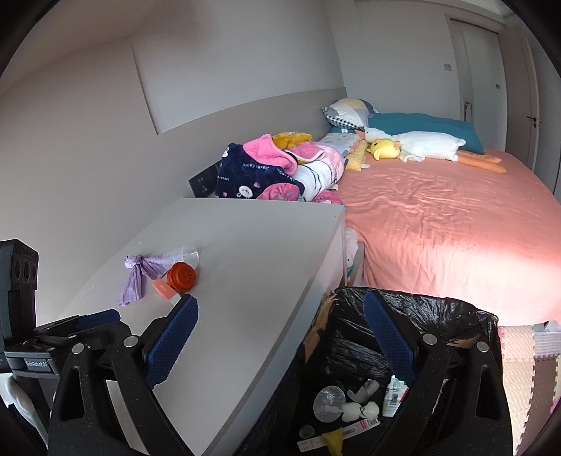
**Question:** Camera-to-pink sheet near (438, 210) range?
**Answer:** 0.74 m

**Question:** In this photo, does the plush duck near (414, 146) lie less than 2 m from the point the shot was taken from? True or false?
**Answer:** true

**Question:** Give the depth of the spot at (351, 268) relative to the camera.
**Answer:** 0.57 m

**Question:** Depth estimate for the spot at (119, 114), please.
**Answer:** 0.38 m

**Question:** farther from camera: the spot at (373, 271) or the spot at (447, 169)?
**Answer:** the spot at (447, 169)

**Question:** What's the distance between the pink sheet near (438, 210) and the spot at (119, 114)?
**Answer:** 1.18 m

